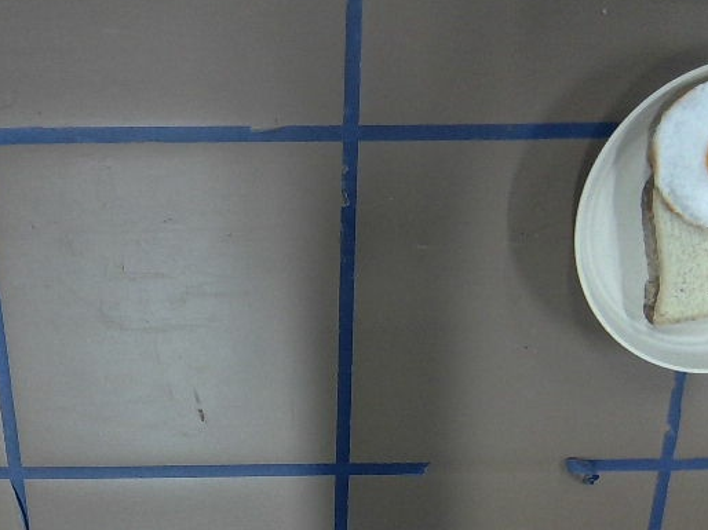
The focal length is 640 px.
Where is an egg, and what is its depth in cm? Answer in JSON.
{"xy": [682, 142], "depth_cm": 38.2}
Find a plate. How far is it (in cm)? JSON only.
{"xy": [609, 237], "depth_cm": 41.5}
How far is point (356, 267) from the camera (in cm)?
43.0
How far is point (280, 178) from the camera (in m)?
0.414
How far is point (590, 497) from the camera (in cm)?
47.8
